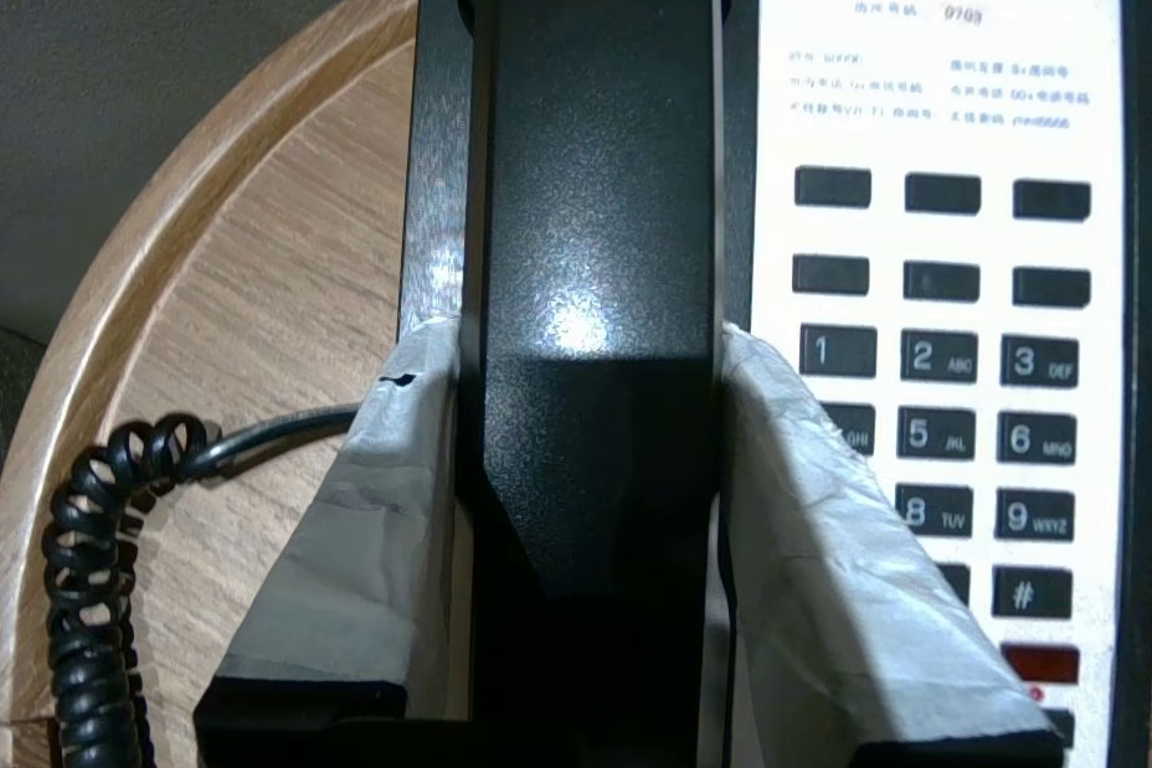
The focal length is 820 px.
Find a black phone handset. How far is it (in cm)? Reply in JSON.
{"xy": [595, 240], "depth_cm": 10.2}
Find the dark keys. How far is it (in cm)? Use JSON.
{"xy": [935, 355], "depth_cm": 16.3}
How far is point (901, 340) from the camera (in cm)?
16.4
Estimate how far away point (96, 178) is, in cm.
42.0
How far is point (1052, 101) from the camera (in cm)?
16.4
